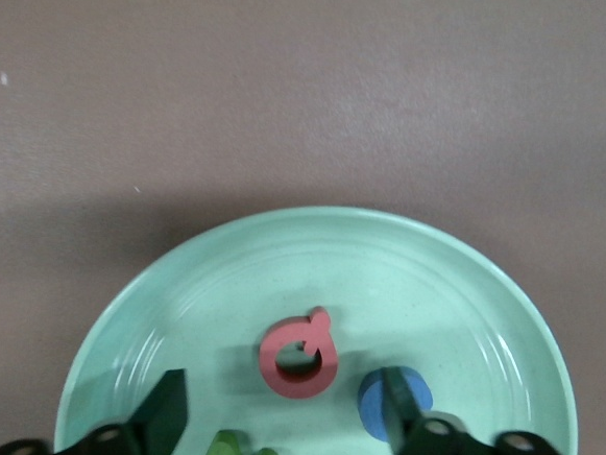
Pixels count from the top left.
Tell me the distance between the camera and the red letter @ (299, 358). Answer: 16.9 cm.
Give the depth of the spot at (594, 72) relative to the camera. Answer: 15.9 cm.
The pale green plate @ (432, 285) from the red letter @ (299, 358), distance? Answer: 6.3 cm.
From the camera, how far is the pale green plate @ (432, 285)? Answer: 16.0 cm.
